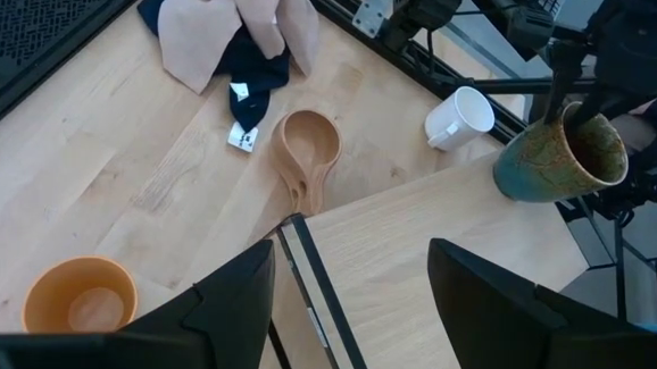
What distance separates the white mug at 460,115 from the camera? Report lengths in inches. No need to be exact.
24 in.
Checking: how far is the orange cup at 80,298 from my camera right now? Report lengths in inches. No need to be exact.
14 in.
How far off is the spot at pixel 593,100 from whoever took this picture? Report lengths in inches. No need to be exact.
14 in.
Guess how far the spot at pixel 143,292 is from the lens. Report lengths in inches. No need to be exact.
15 in.
